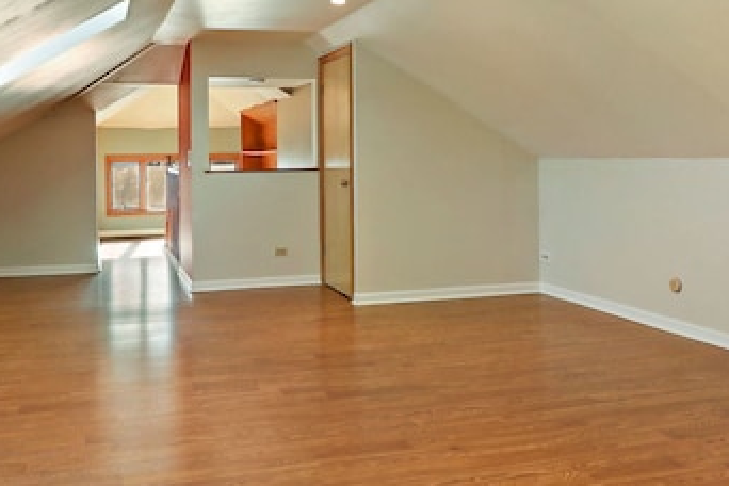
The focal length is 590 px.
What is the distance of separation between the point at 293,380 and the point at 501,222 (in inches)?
110

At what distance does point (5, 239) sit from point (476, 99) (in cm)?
490

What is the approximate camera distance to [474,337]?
4323mm

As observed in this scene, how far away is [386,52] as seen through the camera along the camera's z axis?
190 inches

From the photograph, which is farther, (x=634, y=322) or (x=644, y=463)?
(x=634, y=322)

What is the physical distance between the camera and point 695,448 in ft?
9.43

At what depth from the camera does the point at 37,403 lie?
2871 millimetres

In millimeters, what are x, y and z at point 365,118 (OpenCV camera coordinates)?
(-13, -1056, 4958)

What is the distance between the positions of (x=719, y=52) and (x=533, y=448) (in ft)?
6.74

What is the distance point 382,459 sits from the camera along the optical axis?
259 centimetres

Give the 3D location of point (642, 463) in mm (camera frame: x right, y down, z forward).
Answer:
(1055, 841, 2717)

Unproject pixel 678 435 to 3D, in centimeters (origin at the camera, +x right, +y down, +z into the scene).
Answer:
(131, 80, 299)

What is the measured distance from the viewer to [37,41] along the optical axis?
8.97 feet

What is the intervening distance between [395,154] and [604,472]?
3.02 meters

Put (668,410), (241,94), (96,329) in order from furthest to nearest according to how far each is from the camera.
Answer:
(241,94), (96,329), (668,410)

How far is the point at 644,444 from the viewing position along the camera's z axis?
2886 millimetres

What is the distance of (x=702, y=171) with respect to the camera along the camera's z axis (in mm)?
4231

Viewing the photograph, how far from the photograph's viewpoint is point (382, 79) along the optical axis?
16.3 feet

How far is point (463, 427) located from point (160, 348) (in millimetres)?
1940

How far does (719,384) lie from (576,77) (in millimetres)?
1856

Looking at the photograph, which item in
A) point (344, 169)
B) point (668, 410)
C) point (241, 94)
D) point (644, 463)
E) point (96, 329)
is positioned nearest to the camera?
point (644, 463)

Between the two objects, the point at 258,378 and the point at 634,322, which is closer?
the point at 258,378

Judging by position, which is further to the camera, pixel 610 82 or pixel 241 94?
pixel 241 94
